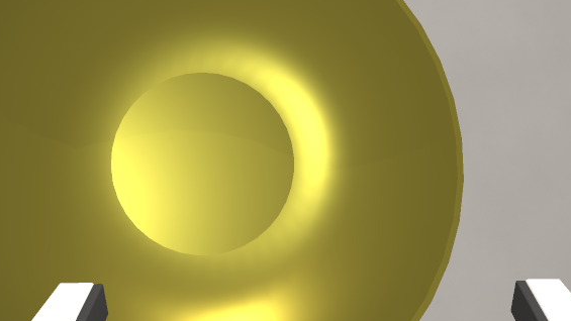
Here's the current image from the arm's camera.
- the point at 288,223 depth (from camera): 0.254 m
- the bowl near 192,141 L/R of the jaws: left
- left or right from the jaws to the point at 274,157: left
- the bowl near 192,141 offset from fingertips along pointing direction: 0.108 m
